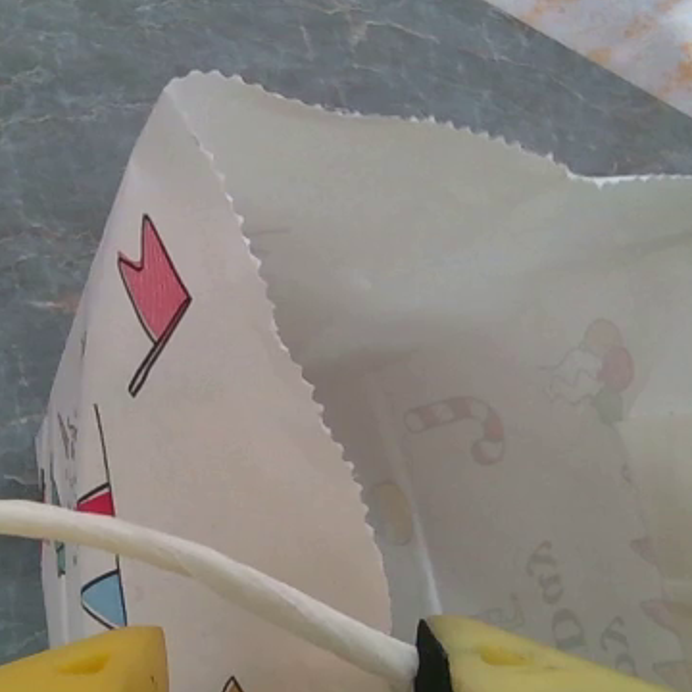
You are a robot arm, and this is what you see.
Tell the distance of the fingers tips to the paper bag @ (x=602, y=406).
0.136 m
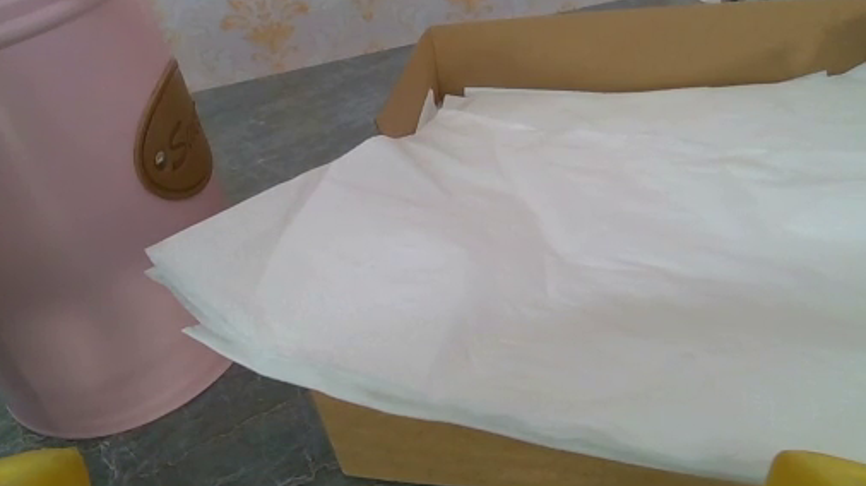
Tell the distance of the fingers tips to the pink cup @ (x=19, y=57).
0.147 m
